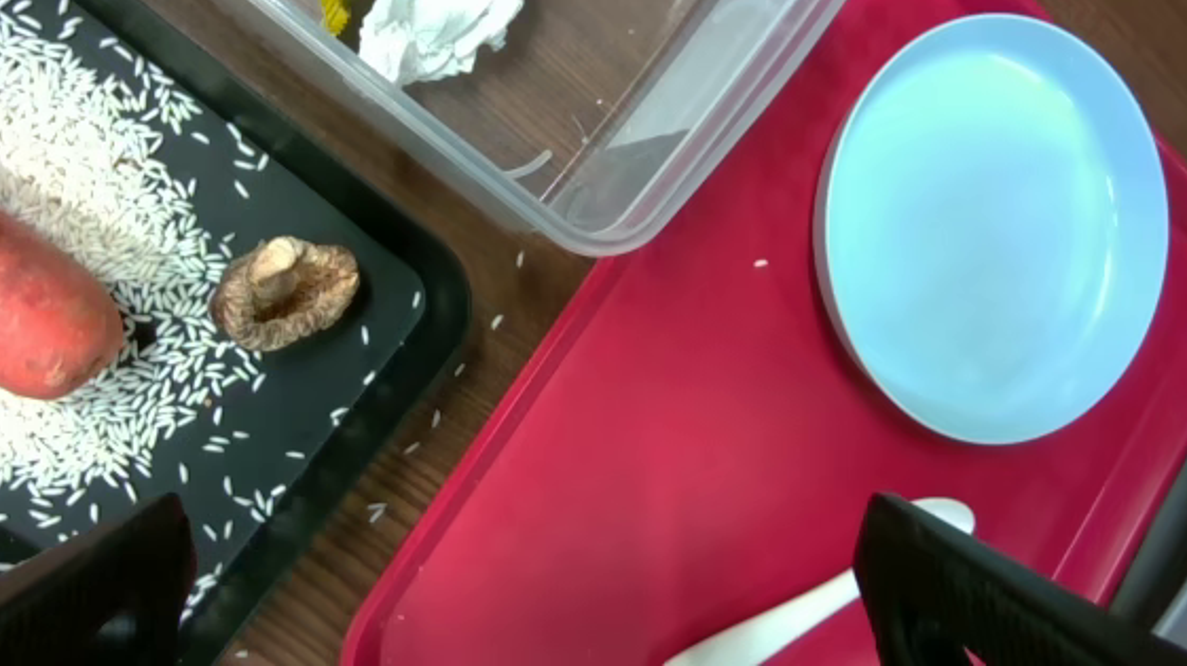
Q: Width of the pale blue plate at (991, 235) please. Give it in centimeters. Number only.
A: 17.7
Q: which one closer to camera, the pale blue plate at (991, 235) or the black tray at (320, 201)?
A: black tray
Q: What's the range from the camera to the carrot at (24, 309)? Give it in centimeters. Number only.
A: 18.7
